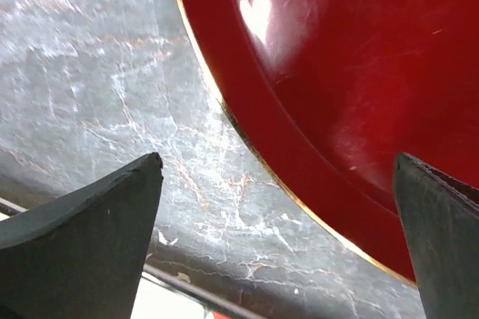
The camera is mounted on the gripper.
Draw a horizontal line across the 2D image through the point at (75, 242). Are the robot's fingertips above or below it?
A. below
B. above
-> B
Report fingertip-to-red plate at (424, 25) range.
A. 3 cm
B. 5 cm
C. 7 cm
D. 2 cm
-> C
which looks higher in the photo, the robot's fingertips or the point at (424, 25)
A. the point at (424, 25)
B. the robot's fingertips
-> A
